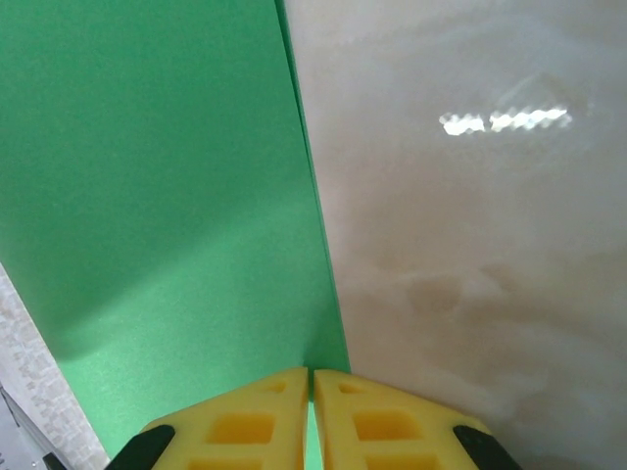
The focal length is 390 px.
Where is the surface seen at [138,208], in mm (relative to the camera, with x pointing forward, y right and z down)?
(101, -46, -8)

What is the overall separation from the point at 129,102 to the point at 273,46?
0.043 metres

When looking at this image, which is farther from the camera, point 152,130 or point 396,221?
point 152,130

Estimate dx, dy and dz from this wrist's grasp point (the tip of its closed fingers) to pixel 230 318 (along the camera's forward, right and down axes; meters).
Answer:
(0.004, -0.022, -0.015)

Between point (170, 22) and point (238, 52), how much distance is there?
0.018 meters

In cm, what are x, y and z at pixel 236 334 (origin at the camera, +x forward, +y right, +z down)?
(9.8, -2.0, 2.4)

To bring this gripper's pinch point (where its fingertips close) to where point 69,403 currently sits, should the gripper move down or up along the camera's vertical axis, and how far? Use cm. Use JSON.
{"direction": "down", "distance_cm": 9.6}

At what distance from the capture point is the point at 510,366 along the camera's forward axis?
6.0 cm

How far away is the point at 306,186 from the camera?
0.075 meters

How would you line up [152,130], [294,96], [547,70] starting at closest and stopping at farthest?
[547,70], [294,96], [152,130]

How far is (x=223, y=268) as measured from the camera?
9.3 cm

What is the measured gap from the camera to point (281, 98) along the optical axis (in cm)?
7.1

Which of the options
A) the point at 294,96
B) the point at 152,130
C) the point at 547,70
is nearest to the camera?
the point at 547,70

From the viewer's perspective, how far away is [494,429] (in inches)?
2.59

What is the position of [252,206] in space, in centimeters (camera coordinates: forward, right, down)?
(8.3, -1.3, -0.7)

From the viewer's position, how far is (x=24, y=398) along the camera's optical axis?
1.476 ft

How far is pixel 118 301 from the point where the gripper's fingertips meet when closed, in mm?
66

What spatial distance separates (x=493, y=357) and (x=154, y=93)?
0.286ft

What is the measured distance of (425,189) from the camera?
0.059 meters

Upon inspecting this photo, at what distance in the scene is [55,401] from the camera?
335 mm

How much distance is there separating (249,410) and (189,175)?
53 millimetres

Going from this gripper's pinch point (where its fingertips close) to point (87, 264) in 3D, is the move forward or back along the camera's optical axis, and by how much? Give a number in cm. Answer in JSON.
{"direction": "forward", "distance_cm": 2.3}

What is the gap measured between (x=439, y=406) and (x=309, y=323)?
0.103 feet

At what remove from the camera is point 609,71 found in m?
0.042

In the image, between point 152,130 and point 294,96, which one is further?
point 152,130

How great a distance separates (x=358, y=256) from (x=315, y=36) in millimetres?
38

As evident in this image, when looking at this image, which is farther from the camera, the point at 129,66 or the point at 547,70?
the point at 129,66
